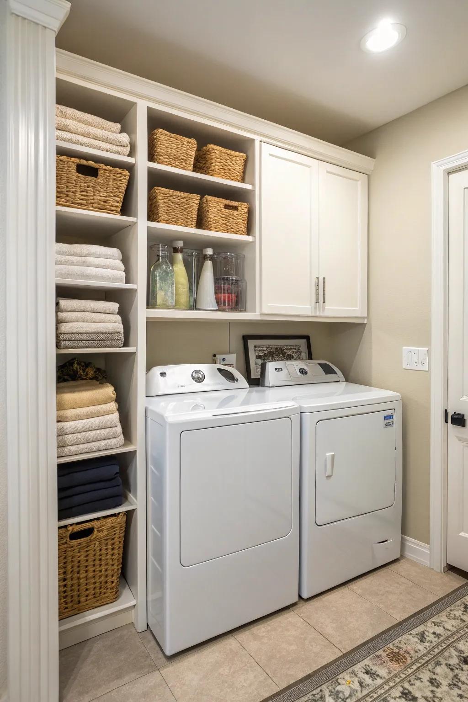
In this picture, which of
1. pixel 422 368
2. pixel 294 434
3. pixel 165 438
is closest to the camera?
pixel 165 438

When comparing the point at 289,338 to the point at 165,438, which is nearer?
the point at 165,438

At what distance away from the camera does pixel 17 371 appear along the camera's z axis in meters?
1.34

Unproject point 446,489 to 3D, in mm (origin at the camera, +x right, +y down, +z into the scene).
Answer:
(1154, 752, 2316)

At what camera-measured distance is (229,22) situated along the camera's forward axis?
1.70m

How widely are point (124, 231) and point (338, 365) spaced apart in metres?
1.69

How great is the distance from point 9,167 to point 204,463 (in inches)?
48.5

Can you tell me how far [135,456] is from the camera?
186cm

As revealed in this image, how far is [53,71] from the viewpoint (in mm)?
1404

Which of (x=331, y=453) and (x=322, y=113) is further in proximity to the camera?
(x=322, y=113)

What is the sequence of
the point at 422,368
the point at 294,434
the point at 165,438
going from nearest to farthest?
the point at 165,438 → the point at 294,434 → the point at 422,368

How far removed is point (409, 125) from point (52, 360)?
2285mm

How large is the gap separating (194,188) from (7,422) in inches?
57.4

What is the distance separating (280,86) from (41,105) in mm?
1278

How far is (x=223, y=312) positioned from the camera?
6.86 feet

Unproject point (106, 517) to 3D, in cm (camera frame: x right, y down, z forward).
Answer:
(-54, 70, 181)

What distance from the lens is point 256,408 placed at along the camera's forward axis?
6.07 feet

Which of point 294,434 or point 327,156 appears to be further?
point 327,156

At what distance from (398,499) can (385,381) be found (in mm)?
674

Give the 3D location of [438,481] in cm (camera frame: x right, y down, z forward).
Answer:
(111, 70, 231)

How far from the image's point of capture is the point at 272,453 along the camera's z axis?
189 centimetres

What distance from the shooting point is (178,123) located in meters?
1.99

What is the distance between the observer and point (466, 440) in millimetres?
2223
